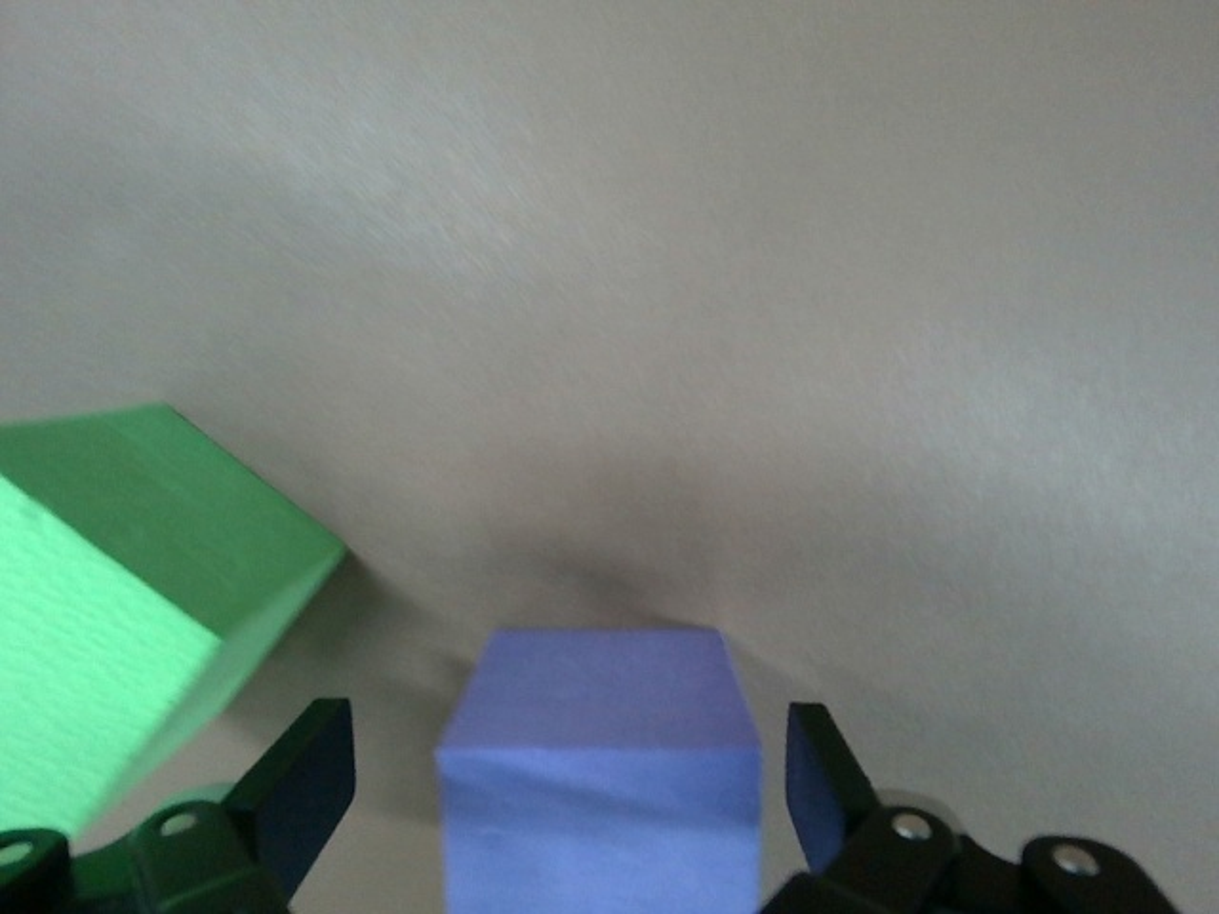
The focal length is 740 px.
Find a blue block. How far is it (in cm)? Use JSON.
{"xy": [599, 756], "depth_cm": 13.2}
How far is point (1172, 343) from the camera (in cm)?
18.0
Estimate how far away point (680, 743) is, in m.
0.14
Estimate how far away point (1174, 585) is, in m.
0.19
